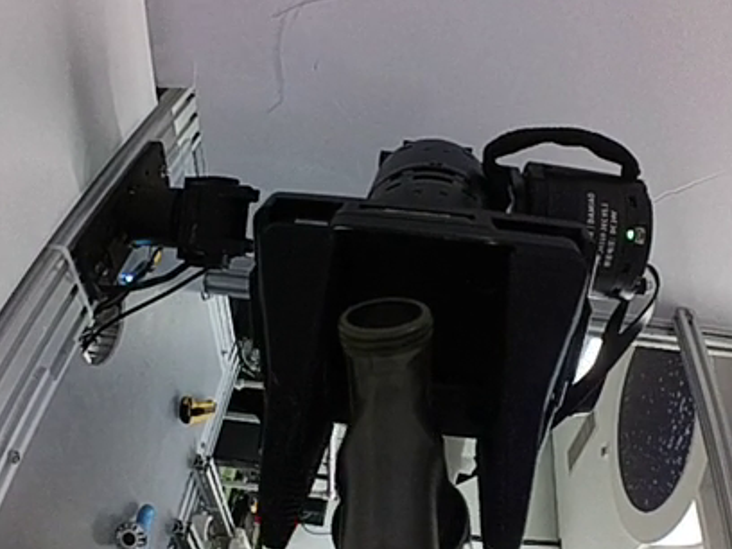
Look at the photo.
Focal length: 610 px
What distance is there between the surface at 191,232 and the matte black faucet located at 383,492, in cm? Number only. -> 51.0
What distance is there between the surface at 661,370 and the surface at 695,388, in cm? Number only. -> 274.5
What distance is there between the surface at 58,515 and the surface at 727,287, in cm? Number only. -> 90.4
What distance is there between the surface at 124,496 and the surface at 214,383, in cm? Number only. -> 34.5
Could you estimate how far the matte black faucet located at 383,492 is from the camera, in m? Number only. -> 0.092
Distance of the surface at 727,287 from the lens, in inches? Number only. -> 31.3
